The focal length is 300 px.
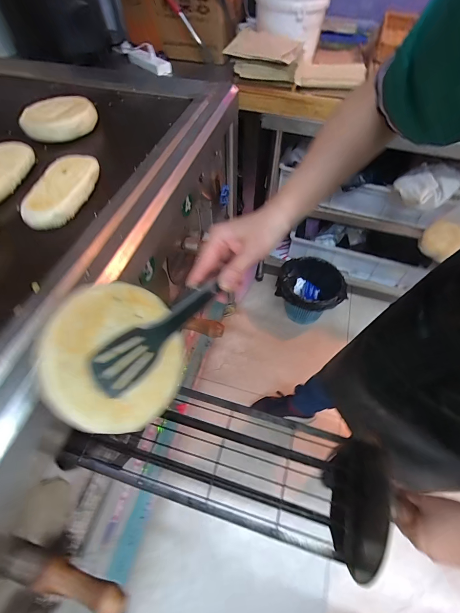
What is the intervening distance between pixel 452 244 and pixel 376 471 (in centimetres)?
81.1

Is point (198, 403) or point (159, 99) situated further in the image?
point (159, 99)

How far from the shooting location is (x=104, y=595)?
1.181 feet

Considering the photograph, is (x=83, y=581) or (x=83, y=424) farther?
(x=83, y=581)

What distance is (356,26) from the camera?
104.2 centimetres

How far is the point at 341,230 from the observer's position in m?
1.288

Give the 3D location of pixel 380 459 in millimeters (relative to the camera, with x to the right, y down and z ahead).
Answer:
(231, 235, 454)

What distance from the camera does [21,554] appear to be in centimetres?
37.7

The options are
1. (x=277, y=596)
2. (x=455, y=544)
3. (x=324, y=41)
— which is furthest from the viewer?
(x=324, y=41)

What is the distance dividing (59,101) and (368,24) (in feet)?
3.844

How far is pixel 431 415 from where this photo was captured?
542 mm

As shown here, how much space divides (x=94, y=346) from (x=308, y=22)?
3.793 feet

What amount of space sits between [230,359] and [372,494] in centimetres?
89.2

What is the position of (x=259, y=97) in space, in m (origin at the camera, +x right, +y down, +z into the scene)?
(0.085, -0.598, 0.847)

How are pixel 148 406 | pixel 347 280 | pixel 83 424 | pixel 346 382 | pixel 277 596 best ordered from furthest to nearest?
1. pixel 347 280
2. pixel 277 596
3. pixel 346 382
4. pixel 148 406
5. pixel 83 424

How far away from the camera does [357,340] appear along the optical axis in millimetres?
710

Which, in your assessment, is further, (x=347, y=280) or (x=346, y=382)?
(x=347, y=280)

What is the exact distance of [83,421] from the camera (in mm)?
214

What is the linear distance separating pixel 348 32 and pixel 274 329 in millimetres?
1160

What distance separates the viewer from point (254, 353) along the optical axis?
52.53 inches

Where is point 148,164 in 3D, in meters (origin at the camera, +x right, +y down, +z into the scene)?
(-0.132, -0.228, 0.476)

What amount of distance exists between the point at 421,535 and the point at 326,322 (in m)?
1.095

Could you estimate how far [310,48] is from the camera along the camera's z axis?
934mm
